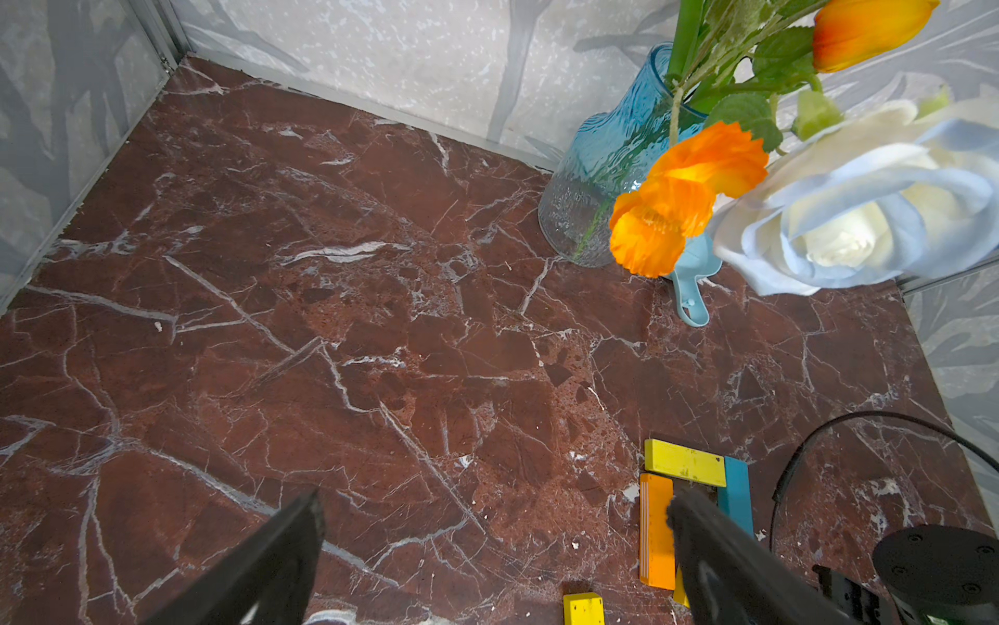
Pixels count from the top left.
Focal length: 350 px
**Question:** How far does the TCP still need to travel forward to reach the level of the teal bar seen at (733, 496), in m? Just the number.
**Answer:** 0.182

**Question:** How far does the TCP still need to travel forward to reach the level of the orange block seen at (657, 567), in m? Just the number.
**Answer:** 0.123

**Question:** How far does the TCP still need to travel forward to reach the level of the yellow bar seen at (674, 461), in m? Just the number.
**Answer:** 0.195

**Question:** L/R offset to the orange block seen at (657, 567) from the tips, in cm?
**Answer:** right: 14.6

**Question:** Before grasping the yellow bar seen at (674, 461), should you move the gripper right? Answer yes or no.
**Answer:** Yes.

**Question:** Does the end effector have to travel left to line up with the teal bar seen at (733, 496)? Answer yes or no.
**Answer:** No.

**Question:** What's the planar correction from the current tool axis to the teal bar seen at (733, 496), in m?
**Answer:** right: 0.248 and down: 0.239

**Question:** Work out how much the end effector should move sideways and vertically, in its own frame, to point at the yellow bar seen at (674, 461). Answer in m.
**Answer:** right: 0.184 and down: 0.205

